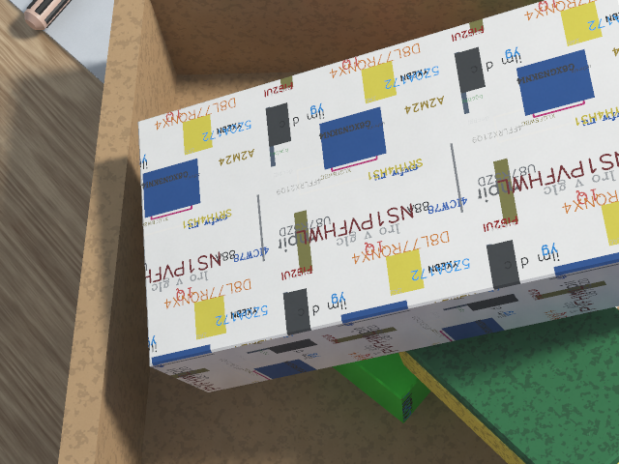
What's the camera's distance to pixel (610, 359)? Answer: That's 17.0 in.
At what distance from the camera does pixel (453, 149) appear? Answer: I'd estimate 16.5 in.
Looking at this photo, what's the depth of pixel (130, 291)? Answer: Roughly 19.8 in from the viewpoint.
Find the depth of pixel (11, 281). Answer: Looks like 22.3 in.
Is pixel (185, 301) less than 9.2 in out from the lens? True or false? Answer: false
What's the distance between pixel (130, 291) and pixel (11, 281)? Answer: approx 3.6 in
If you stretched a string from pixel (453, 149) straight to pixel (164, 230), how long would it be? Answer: Around 4.5 in.
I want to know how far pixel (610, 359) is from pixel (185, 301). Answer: Roughly 6.2 in in a straight line.
